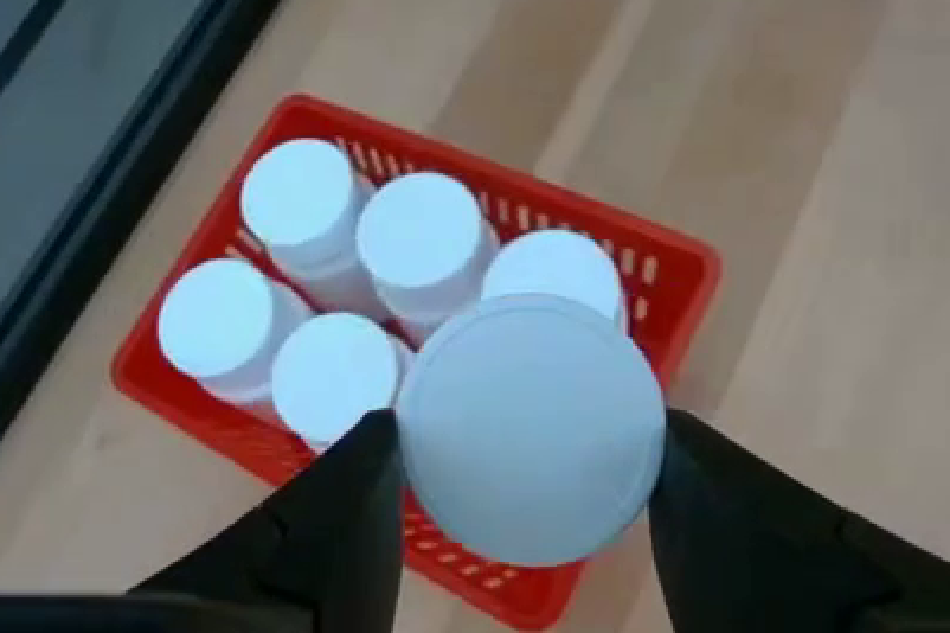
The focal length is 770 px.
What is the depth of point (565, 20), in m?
0.306
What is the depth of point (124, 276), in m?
0.305
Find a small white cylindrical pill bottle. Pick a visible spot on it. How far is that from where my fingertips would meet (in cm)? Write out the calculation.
Where the fingertips would meet: pixel (502, 448), depth ~ 11.0 cm
Small white cylindrical pill bottle: pixel (529, 430), depth ~ 9.5 cm
Ahead = object depth - fingertip depth = 9.5 - 11.0 = -1.5 cm
Right of the fingertips ~ 0.2 cm
Down from the fingertips ~ -0.5 cm
Total distance = sqrt(ahead**2 + right**2 + down**2) = sqrt((-1.5)**2 + 0.2**2 + (-0.5)**2) = 1.6 cm
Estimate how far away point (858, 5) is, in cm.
28.3
